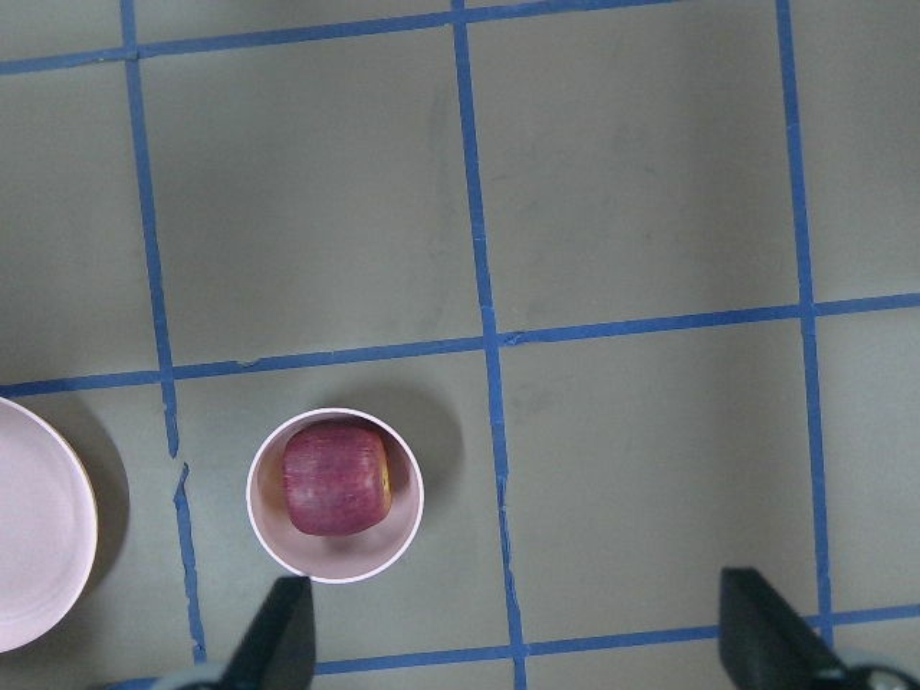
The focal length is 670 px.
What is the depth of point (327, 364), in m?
0.499
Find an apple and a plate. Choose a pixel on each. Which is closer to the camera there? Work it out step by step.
Apple: pixel (337, 477), depth: about 44.9 cm
Plate: pixel (49, 521), depth: about 50.3 cm
Depths: 44.9 < 50.3
Closer: apple
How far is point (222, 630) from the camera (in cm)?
51.3
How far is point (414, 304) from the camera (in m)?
0.495
